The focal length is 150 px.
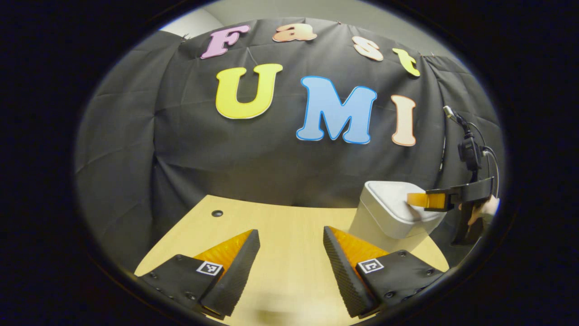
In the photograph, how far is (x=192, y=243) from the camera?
388 millimetres

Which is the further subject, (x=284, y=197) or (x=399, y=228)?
(x=284, y=197)

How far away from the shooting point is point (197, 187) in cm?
69.7

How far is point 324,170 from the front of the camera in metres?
0.66

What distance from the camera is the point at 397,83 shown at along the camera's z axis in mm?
505

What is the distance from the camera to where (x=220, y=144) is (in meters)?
0.62

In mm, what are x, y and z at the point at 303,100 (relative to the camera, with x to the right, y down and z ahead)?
(57, -316, 566)

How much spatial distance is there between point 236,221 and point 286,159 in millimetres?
398

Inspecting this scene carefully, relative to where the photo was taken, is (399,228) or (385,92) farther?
(385,92)

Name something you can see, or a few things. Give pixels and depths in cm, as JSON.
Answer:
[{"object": "wooden table", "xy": [280, 226], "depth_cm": 59.0}, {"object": "white desktop bin", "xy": [389, 217], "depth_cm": 22.4}]

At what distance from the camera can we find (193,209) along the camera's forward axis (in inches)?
23.14

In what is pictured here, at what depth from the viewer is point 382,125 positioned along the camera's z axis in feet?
1.85

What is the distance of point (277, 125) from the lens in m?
0.60

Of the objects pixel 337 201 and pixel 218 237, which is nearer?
pixel 218 237

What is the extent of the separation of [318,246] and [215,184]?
60.6 cm

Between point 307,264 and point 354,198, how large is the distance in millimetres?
463

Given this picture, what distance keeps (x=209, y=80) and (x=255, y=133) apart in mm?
416

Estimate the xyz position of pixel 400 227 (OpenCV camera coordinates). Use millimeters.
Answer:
(212, 135, 192)
